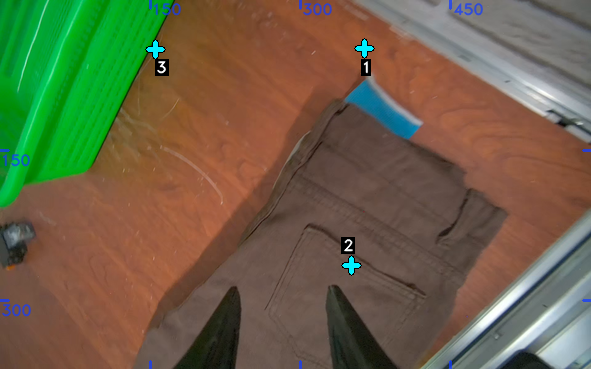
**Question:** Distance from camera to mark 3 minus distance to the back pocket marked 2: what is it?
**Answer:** 3.0 inches

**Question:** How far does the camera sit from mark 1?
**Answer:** 8.3 inches

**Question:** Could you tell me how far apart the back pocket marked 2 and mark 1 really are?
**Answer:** 8.1 inches

